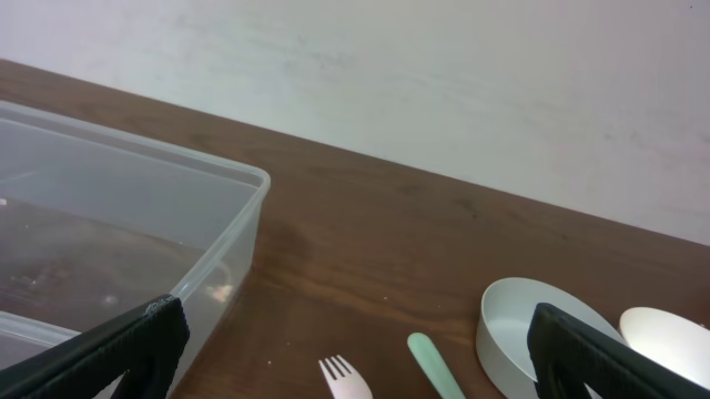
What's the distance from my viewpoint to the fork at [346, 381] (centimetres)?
about 25.6 centimetres

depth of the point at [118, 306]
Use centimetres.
about 28.0 centimetres

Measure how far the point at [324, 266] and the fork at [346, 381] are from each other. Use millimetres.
about 129 millimetres

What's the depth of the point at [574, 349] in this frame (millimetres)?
about 76 millimetres

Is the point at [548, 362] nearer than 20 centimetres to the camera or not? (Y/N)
Y

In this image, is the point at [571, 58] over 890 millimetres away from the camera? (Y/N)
N

